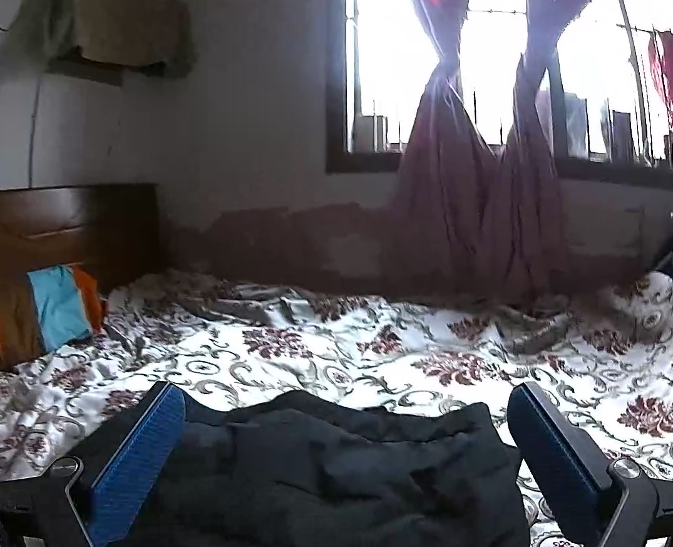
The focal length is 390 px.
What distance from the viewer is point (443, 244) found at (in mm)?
1314

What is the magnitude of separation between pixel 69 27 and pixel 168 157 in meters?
0.85

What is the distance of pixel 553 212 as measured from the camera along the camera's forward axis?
1170 millimetres

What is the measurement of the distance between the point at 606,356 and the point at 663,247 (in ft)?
2.07

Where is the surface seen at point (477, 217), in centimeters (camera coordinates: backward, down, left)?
(-127.1, -19.5, -48.9)

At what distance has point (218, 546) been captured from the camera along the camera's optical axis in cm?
25.2

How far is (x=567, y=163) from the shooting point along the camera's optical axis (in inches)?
45.90

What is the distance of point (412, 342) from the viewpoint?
1004 mm

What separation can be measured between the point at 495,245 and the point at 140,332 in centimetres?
123.0

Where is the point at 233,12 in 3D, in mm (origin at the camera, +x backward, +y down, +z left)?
(-1508, -1259, 501)

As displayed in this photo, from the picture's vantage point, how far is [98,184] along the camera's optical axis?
54.15 inches

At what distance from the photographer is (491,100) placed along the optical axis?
4.133 ft

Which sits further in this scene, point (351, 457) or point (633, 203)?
point (633, 203)

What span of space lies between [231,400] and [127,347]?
576 mm

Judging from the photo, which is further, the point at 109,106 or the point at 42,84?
the point at 109,106

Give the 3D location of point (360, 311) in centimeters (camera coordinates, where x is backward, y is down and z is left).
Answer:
(-115.7, 11.5, -7.1)

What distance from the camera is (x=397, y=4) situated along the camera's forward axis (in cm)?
131.5

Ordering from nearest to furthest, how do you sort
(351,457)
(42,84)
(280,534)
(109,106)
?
(280,534) → (351,457) → (42,84) → (109,106)

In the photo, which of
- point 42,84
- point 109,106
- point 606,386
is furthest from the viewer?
point 109,106

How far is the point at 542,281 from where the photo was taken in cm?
120.9

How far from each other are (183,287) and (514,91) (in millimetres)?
1498

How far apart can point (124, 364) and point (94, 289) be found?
44.1cm

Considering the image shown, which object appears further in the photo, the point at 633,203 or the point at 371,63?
the point at 371,63
